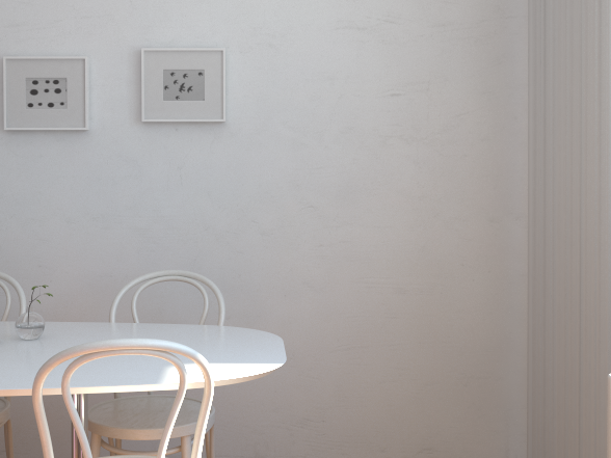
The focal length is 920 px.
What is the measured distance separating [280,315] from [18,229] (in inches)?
41.0

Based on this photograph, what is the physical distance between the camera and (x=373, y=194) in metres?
3.50

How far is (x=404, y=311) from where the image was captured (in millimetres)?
3537

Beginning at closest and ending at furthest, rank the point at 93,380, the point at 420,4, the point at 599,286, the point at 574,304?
the point at 93,380 < the point at 599,286 < the point at 574,304 < the point at 420,4

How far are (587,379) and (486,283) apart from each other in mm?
801

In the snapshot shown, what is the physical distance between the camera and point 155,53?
133 inches

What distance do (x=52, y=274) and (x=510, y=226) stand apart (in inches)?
68.6

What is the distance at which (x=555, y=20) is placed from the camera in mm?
3014

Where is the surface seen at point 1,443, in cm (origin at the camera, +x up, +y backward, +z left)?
(-82, -348, 115)

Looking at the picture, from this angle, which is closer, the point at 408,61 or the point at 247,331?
the point at 247,331

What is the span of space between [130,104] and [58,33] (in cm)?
38

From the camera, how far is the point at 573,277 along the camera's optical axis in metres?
2.91

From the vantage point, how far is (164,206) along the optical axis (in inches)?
136

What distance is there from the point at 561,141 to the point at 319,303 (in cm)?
109

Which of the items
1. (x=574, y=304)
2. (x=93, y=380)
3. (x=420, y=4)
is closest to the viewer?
(x=93, y=380)

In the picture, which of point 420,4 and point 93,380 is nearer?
point 93,380

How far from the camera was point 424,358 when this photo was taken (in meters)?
3.55

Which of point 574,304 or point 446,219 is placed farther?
point 446,219

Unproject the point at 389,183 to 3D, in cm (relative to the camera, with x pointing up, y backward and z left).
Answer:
(17, -350, -32)

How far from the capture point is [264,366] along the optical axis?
2.34 m

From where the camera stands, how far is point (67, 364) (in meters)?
2.34

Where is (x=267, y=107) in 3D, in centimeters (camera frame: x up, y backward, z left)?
(46, -345, 14)

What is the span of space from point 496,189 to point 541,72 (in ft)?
1.74
